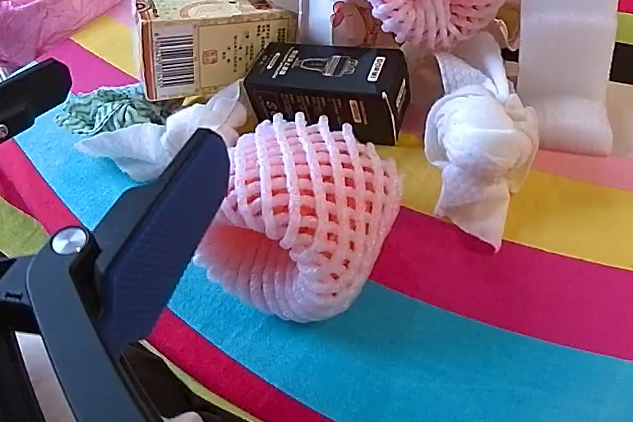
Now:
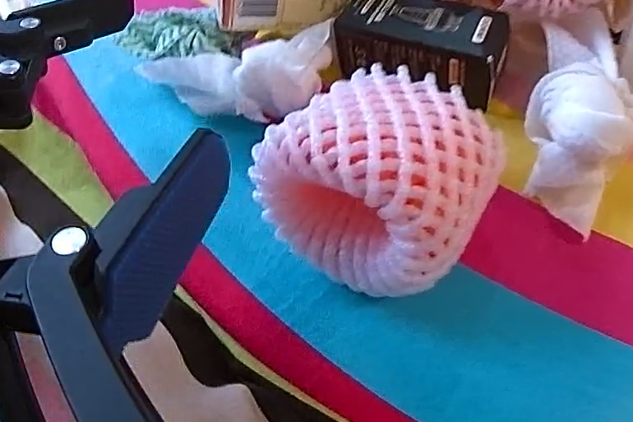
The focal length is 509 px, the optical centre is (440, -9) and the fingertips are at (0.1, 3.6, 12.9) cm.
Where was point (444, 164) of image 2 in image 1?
[332, 194]
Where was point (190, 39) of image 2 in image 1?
[122, 114]
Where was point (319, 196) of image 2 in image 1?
[238, 237]
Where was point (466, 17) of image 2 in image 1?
[361, 60]
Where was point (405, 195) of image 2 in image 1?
[297, 225]
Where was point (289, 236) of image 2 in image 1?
[219, 276]
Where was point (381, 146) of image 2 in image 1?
[272, 184]
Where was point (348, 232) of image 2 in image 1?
[268, 267]
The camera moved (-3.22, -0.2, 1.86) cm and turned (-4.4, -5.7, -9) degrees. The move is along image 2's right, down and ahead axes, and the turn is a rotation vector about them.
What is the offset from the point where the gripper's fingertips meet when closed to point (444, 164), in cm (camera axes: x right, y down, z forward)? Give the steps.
In image 1: (332, 194)
Lens distortion: too large to triangulate
Depth ≈ 16.0 cm
Right of the camera ≈ 0.1 cm
Down from the camera ≈ 5.7 cm
From the fingertips = (right, down, depth) − fingertips = (0.1, 5.7, 16.0) − (0.1, 3.6, 12.9) = (0.0, 2.1, 3.1) cm
Between the fingers? no
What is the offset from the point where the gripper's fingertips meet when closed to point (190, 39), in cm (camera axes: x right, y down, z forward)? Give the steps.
In image 1: (122, 114)
Lens distortion: too large to triangulate
Depth ≈ 25.7 cm
Right of the camera ≈ -13.9 cm
Down from the camera ≈ 2.7 cm
From the fingertips = (right, down, depth) − fingertips = (-13.9, 2.7, 25.7) − (0.1, 3.6, 12.9) = (-14.0, -0.9, 12.8) cm
Between the fingers? no
